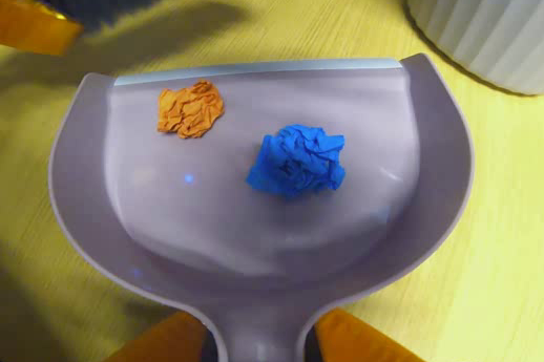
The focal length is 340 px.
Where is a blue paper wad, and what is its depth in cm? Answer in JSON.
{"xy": [297, 161], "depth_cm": 16.9}
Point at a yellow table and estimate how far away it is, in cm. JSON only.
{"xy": [526, 274], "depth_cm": 13.8}
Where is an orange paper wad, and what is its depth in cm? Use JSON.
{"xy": [190, 108], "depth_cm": 19.1}
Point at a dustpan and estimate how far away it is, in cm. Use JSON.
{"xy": [196, 225], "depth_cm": 17.2}
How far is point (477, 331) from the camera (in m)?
0.129
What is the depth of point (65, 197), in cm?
14.5
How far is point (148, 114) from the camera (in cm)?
19.9
